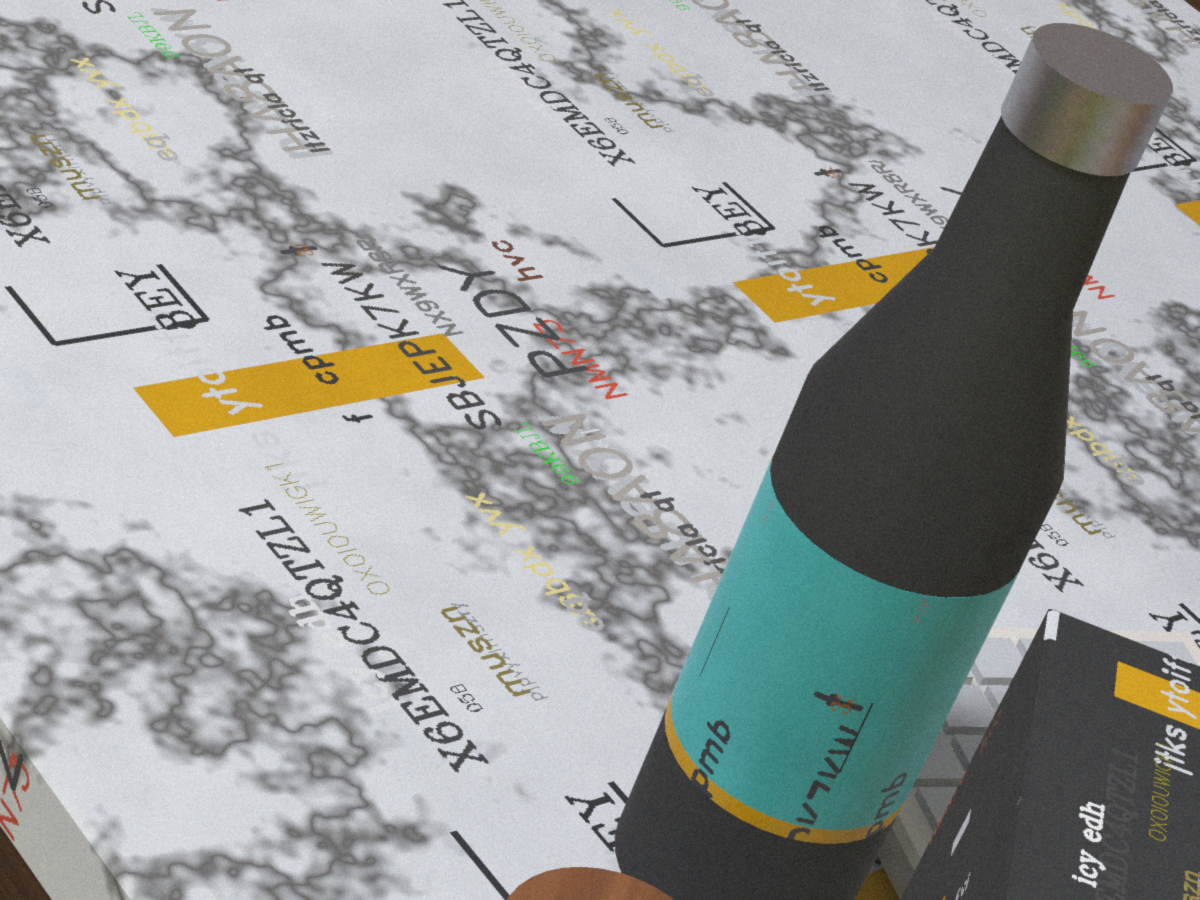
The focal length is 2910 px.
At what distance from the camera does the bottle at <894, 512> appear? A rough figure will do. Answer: 61 centimeters, roughly.
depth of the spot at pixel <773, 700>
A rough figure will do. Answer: I'd estimate 64 centimeters.
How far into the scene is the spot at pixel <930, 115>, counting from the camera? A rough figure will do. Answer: Depth: 107 centimeters.
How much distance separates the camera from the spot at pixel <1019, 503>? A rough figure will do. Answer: I'd estimate 61 centimeters.
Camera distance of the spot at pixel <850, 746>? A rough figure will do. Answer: 65 centimeters or so.
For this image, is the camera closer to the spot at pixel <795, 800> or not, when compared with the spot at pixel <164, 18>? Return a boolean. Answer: True
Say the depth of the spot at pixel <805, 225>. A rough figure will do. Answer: Looks like 98 centimeters.
